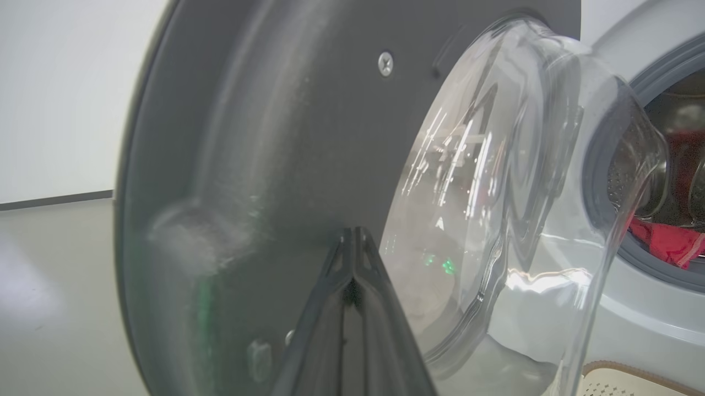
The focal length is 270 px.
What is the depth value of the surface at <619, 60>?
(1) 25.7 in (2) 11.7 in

(2) 11.7 in

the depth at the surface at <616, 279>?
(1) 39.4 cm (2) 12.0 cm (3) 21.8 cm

(1) 39.4 cm

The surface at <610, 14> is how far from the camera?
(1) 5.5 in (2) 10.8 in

(2) 10.8 in

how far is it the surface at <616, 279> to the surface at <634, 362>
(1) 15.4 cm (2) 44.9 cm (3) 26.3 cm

(1) 15.4 cm

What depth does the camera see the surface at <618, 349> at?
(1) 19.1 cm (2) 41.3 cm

(2) 41.3 cm

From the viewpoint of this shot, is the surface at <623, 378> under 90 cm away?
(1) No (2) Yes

(2) Yes

